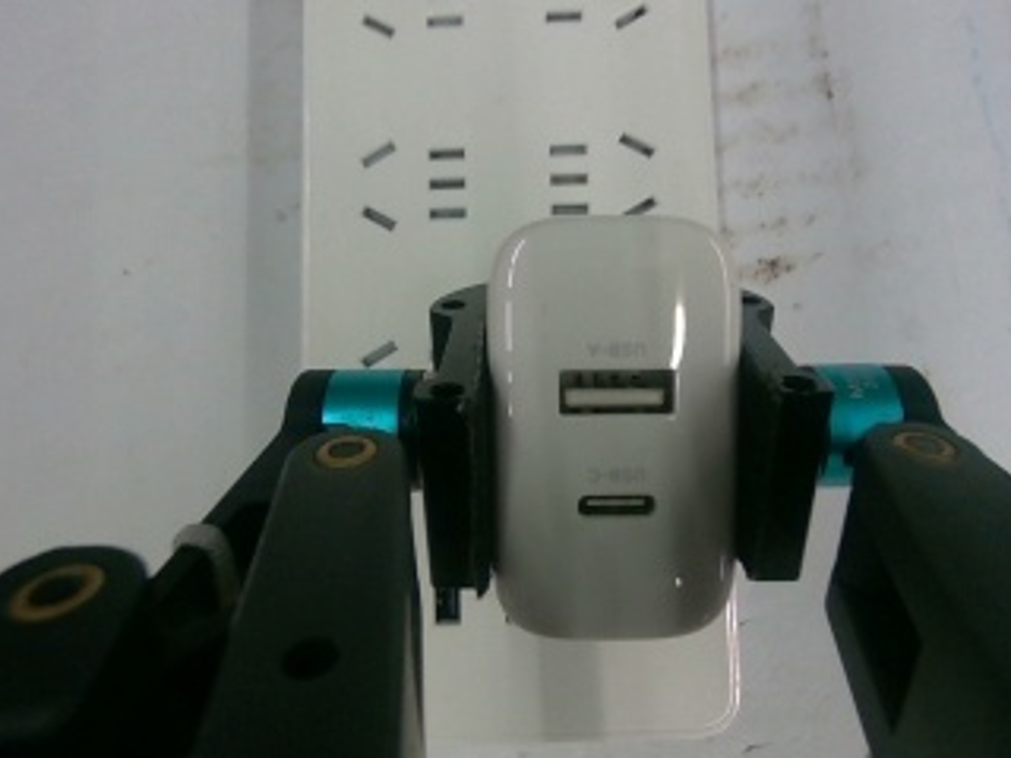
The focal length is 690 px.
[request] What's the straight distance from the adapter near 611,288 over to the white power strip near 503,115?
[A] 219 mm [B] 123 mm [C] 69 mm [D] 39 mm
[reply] [C]
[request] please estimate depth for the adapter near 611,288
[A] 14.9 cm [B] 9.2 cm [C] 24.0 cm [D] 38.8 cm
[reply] [B]
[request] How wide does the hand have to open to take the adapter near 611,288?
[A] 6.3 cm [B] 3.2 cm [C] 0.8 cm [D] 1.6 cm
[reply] [B]
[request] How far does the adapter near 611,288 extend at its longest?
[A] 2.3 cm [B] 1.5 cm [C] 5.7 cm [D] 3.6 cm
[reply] [C]
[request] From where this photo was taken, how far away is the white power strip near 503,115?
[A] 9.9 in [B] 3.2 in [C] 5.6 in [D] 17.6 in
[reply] [C]
